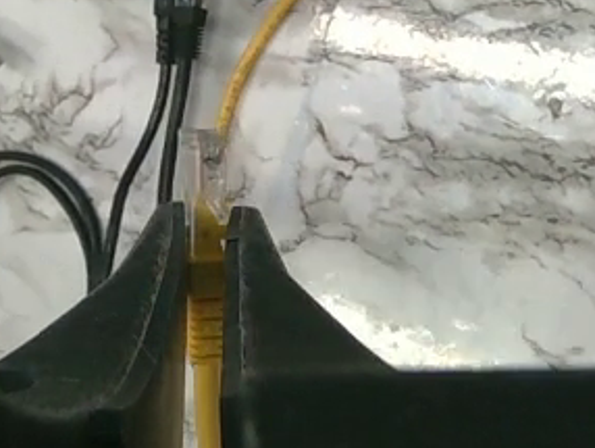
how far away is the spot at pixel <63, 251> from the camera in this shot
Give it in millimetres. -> 405 mm.
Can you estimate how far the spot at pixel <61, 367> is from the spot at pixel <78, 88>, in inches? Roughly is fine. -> 13 in.
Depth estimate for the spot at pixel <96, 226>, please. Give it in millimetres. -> 391 mm.
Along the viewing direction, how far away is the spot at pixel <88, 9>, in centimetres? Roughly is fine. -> 39 cm.
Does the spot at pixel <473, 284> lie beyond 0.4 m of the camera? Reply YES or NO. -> NO.
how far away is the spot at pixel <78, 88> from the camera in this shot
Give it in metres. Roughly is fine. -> 0.40 m.
